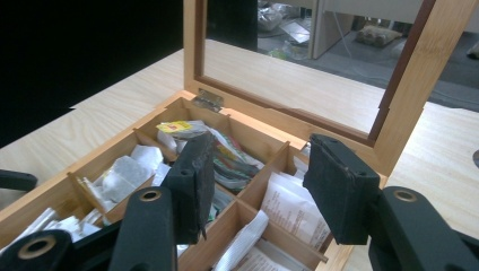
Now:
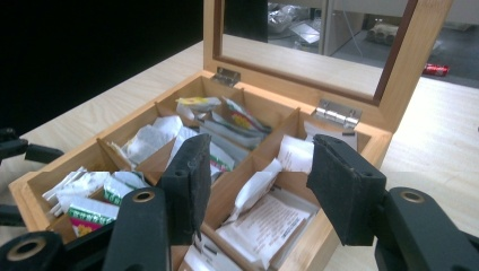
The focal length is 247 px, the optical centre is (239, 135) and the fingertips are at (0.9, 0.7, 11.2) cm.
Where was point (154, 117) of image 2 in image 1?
[133, 145]
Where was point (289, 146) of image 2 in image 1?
[277, 185]
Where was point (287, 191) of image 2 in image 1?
[272, 243]
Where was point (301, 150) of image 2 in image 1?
[289, 191]
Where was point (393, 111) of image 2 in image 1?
[389, 154]
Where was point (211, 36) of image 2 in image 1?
[193, 48]
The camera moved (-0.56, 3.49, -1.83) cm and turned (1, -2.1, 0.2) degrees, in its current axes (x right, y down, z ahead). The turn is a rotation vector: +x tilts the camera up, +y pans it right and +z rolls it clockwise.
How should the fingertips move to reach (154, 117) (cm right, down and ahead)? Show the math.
Same point in image 1: (133, 145)
Lens distortion: small
Corrected for the turn = (133, 145) rotated by (-1, 2.1, -0.2) degrees = (144, 149)
Disparity in y = 149 − 117 = 32 px
Pixels from centre = 149 − 135 = 14 px
Depth = (focal length × move down − pixels from centre × move ahead) / disparity = (247 × 3.49 − 14 × (-1.83)) / 32 = (862.03 − (-25.62)) / 32 = 887.65 / 32 = 27.7 cm
Right of the camera = (x − centre x) × depth / focal length = (154 − 239) × 27.7 / 247 = -9.5 cm
Down from the camera = (y − centre y) × depth / focal length = (117 − 135) × 27.7 / 247 = -2.0 cm
Offset = (right, down, depth) − fingertips = (-9.5, -2.0, 27.7) − (0.9, 0.7, 11.2) = (-10.4, -2.7, 16.5) cm
Between the fingers? no
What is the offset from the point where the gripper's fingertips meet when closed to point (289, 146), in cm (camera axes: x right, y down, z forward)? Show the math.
Same point in image 1: (277, 185)
Lens distortion: small
Corrected for the turn = (277, 185) rotated by (-1, 2.1, -0.2) degrees = (287, 190)
Disparity in y = 190 − 146 = 44 px
Pixels from centre = 190 − 135 = 55 px
Depth = (focal length × move down − pixels from centre × move ahead) / disparity = (247 × 3.49 − 55 × (-1.83)) / 44 = (862.03 − (-100.65)) / 44 = 962.68 / 44 = 21.9 cm
Right of the camera = (x − centre x) × depth / focal length = (289 − 239) × 21.9 / 247 = 4.4 cm
Down from the camera = (y − centre y) × depth / focal length = (146 − 135) × 21.9 / 247 = 1.0 cm
Offset = (right, down, depth) − fingertips = (4.4, 1.0, 21.9) − (0.9, 0.7, 11.2) = (3.5, 0.3, 10.7) cm
Between the fingers? no
